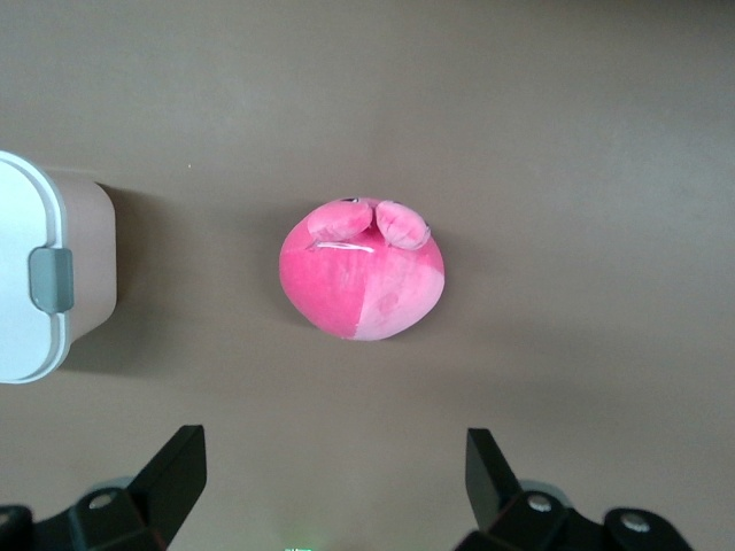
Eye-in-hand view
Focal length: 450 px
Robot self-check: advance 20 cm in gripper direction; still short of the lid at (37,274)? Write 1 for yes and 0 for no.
1

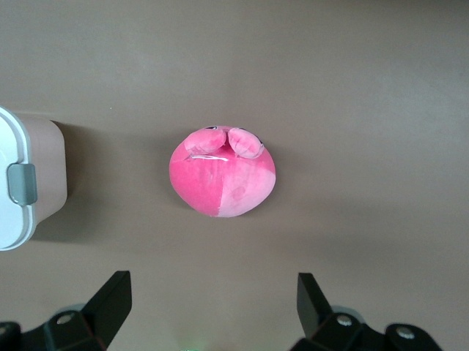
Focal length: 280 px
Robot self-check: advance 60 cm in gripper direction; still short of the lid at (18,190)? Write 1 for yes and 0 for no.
0

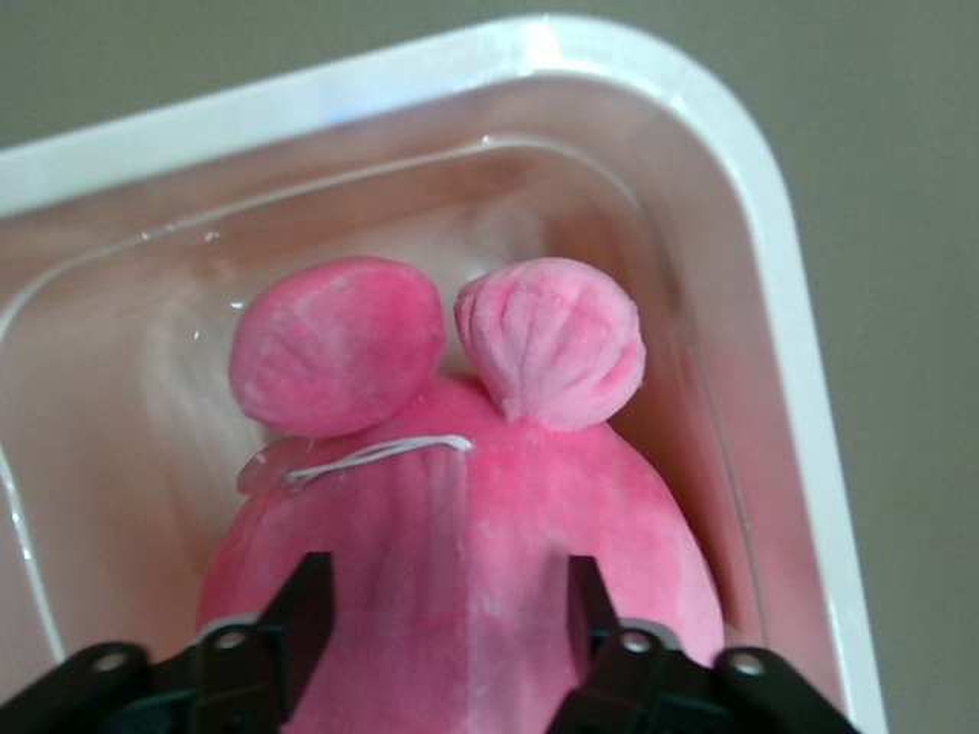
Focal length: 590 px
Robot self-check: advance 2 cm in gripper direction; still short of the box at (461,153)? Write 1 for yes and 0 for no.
1

